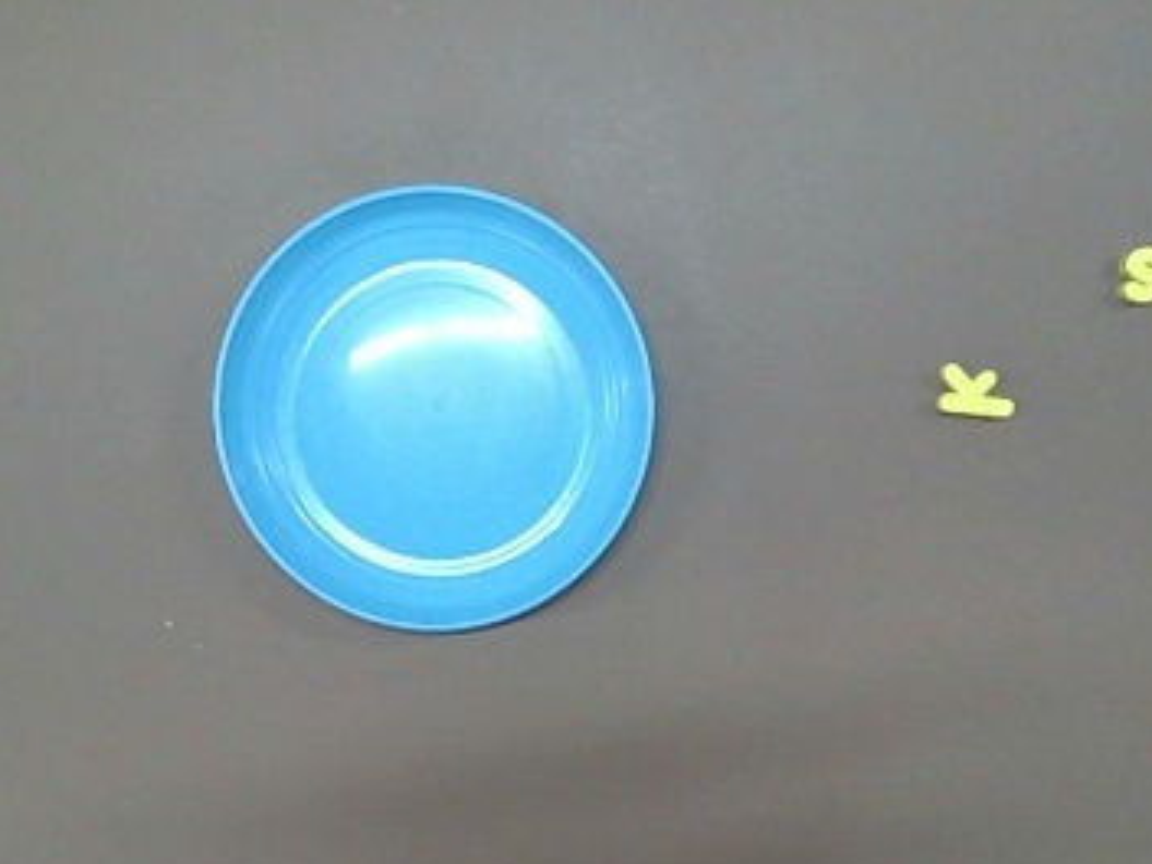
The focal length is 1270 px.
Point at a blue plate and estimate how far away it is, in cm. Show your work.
Position in the image: (433, 397)
Edge pixels: (433, 188), (433, 630)
Size in the image = 630 − 188 = 442 px
Real size ≈ 19.8 cm
Distance from the camera = focal length × real size ÷ size in the image = 1270 × 19.8 ÷ 442 = 56.9 cm
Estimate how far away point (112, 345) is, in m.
0.59
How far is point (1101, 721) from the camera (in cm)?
59.8
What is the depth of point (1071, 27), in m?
0.56
